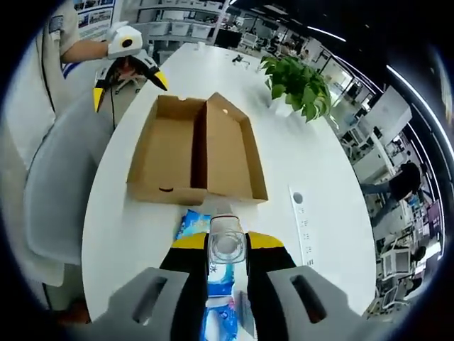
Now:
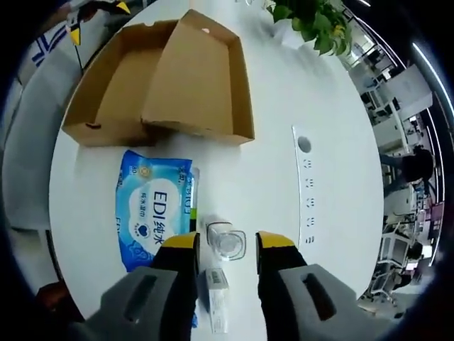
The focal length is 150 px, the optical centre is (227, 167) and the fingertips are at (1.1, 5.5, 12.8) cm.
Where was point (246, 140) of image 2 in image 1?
[262, 201]
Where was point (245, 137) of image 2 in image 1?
[262, 199]
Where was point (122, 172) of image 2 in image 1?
[184, 224]
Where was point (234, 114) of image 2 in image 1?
[252, 182]
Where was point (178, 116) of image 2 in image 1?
[224, 188]
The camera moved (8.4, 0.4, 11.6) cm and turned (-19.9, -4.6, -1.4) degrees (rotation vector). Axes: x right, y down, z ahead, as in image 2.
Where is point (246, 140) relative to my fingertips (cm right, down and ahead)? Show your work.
In image 1: (262, 201)
Lens distortion: too large to triangulate
Estimated depth ≈ 22.3 cm
Right of the camera = (x − centre x) × depth / focal length = (246 − 227) × 22.3 / 150 = 2.8 cm
Down from the camera = (y − centre y) × depth / focal length = (140 − 167) × 22.3 / 150 = -4.0 cm
Offset = (right, down, depth) − fingertips = (2.8, -4.0, 22.3) − (1.1, 5.5, 12.8) = (1.7, -9.5, 9.5) cm
If I closed now, would that point be between the fingertips? no
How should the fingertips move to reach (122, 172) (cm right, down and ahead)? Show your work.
In image 1: (184, 224)
Lens distortion: too large to triangulate
Estimated depth ≈ 17.1 cm
Right of the camera ≈ -14.7 cm
Down from the camera ≈ 0.6 cm
Offset = (right, down, depth) − fingertips = (-14.7, 0.6, 17.1) − (1.1, 5.5, 12.8) = (-15.8, -4.9, 4.3) cm
If I closed now, would that point be between the fingertips? no
